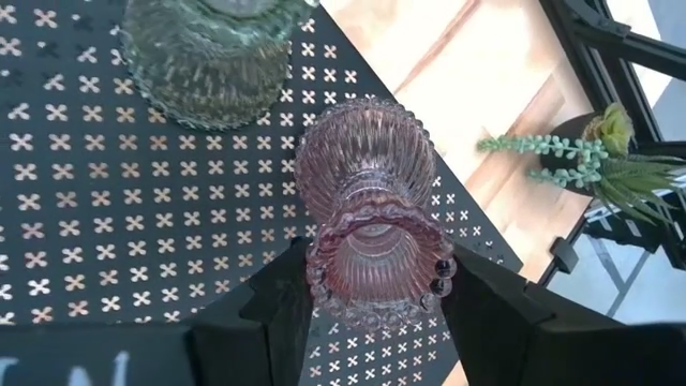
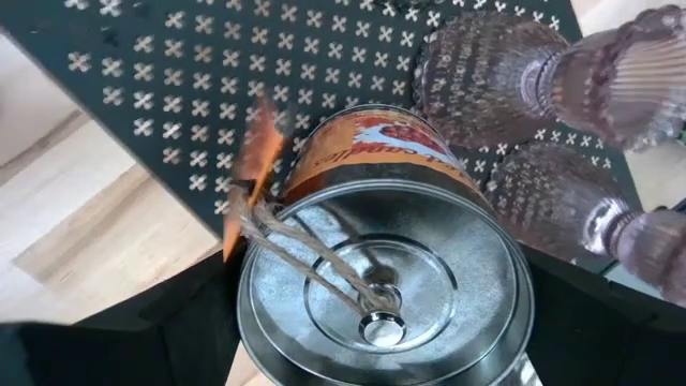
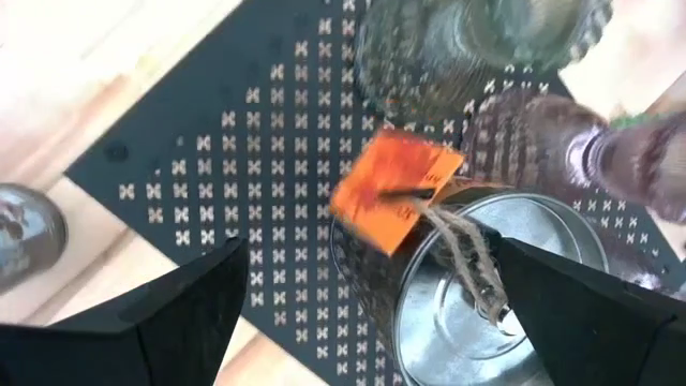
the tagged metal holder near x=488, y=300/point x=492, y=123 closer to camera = the tagged metal holder near x=488, y=300
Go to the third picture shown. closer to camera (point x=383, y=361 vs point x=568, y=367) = point x=568, y=367
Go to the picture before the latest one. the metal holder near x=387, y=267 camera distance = 8.6 cm
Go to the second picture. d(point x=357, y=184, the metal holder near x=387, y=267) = 2.3 cm
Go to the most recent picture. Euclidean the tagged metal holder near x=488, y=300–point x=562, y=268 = 3.0 cm
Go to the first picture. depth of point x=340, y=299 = 9.1 cm
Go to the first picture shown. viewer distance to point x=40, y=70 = 12.8 cm
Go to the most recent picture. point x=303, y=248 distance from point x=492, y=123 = 11.9 cm
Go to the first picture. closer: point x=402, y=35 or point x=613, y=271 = point x=402, y=35
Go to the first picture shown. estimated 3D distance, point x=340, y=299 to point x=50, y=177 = 12.6 cm
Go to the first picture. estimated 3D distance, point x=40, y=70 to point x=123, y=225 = 6.5 cm
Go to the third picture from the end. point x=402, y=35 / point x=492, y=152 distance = 17.3 cm
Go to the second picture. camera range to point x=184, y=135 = 15.3 cm
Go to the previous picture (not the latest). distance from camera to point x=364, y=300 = 8.6 cm
